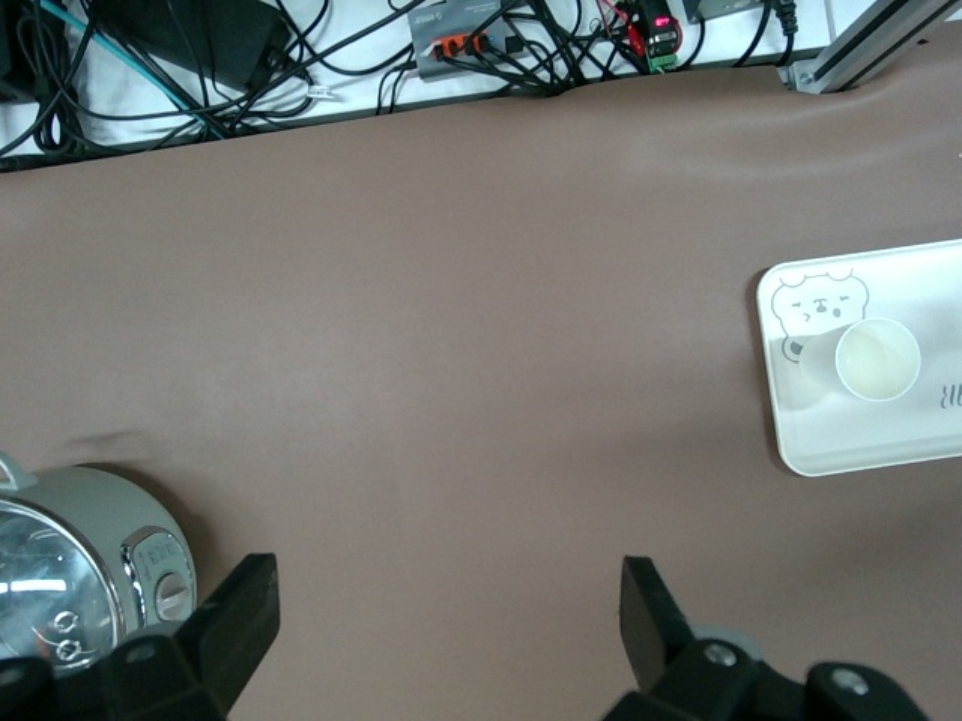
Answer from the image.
- Drag the silver rice cooker horizontally toward the nearest side edge of the frame. Which of its sides is at the front, right or left?
[a] left
[b] right
- [a] left
- Moving from the silver rice cooker to the cup, does the horizontal pixel coordinate increase?
[a] yes
[b] no
- [a] yes
- Which side of the photo is the tray located at (830, 431) on, right or left?
[a] right
[b] left
- [a] right
- As a diptych made by cutting this image in two, which panel shows the cup, left or right?
[a] right
[b] left
- [a] right
- Which half of the frame is the better place to drop a tool that must not touch the tray located at (830, 431), right or left?
[a] left
[b] right
- [a] left
